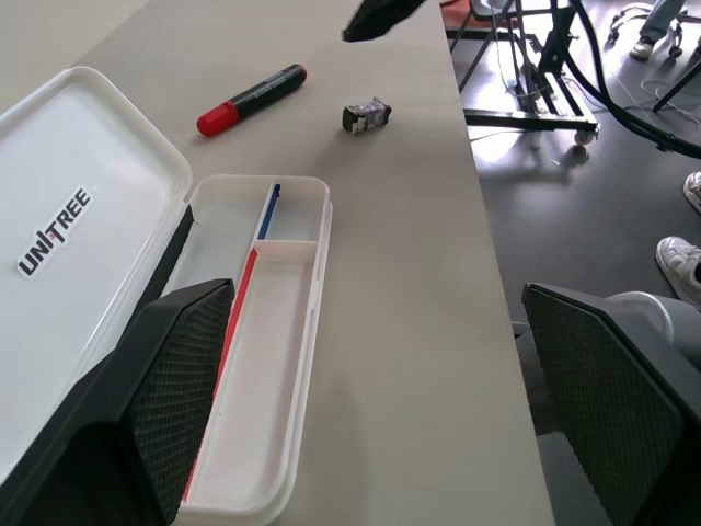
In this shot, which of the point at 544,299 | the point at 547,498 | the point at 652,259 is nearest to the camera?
the point at 544,299

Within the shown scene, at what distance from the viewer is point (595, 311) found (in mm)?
77

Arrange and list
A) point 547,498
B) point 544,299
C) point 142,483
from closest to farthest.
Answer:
point 142,483 < point 544,299 < point 547,498

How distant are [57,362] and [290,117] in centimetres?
28.3

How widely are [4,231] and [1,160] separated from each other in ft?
0.103

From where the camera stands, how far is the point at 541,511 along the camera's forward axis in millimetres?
176

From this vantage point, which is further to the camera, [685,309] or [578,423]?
[685,309]

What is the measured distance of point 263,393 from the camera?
0.685 feet

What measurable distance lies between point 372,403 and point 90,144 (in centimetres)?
19.5

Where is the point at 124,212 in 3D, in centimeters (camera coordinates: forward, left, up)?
(23.3, 12.3, 2.9)

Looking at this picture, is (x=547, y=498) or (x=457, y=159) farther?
(x=457, y=159)

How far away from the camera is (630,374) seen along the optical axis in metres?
0.065

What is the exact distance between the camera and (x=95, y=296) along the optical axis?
21.1 cm

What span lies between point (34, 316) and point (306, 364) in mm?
120

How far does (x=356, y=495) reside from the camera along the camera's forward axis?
0.593 ft

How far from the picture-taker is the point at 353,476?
0.611 feet

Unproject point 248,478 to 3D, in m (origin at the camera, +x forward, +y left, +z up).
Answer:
(0.182, 0.043, -0.090)

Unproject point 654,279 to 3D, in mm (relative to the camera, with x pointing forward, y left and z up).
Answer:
(1131, -805, -39)

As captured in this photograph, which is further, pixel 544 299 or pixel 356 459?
pixel 356 459

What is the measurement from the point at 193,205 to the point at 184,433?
25.2 centimetres

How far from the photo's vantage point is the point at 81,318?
203 millimetres

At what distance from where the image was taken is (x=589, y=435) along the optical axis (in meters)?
0.075
